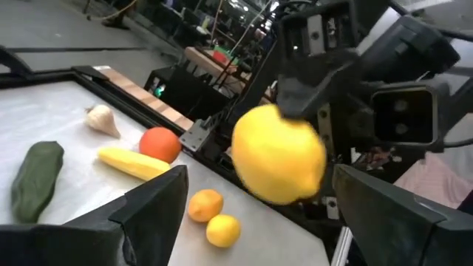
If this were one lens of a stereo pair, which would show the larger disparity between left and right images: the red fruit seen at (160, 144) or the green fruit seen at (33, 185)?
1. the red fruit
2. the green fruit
2.
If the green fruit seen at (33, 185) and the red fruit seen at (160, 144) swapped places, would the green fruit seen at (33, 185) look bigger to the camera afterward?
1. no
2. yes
1.
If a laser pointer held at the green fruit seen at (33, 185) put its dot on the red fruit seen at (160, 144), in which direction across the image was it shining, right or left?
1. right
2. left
1.
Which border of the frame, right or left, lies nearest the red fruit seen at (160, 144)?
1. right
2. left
2.
